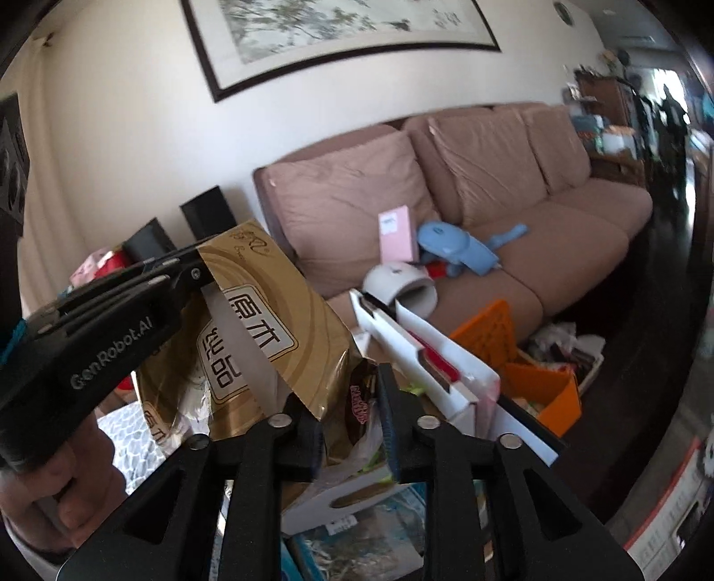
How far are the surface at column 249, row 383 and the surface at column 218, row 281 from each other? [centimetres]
Approx. 4.5 cm.
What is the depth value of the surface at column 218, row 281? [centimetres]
Approx. 10.1 cm.
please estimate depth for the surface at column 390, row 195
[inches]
Approx. 35.5 in.
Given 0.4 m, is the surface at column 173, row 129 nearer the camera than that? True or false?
False.
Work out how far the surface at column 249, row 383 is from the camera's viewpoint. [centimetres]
Approx. 11.0 cm.
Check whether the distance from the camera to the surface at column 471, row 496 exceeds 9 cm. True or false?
False.
